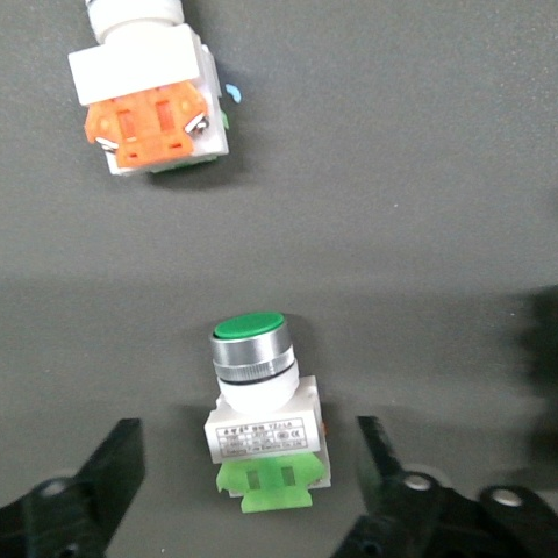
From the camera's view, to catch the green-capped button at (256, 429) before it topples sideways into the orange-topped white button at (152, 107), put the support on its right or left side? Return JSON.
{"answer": "left"}
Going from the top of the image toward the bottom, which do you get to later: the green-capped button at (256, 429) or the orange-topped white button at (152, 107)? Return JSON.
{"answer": "the green-capped button"}
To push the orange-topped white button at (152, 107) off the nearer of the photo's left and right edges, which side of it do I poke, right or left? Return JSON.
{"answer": "right"}
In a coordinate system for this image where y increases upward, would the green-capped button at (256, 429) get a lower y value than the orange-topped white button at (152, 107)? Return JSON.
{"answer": "yes"}
